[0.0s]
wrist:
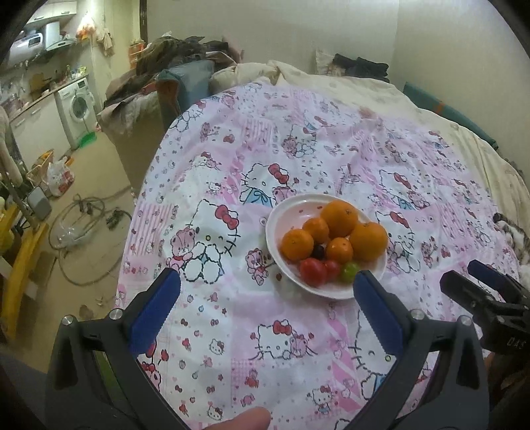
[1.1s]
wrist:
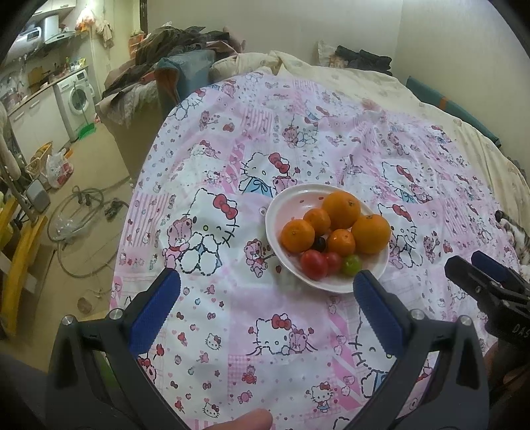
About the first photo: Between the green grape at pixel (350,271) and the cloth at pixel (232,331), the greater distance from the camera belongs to the green grape.
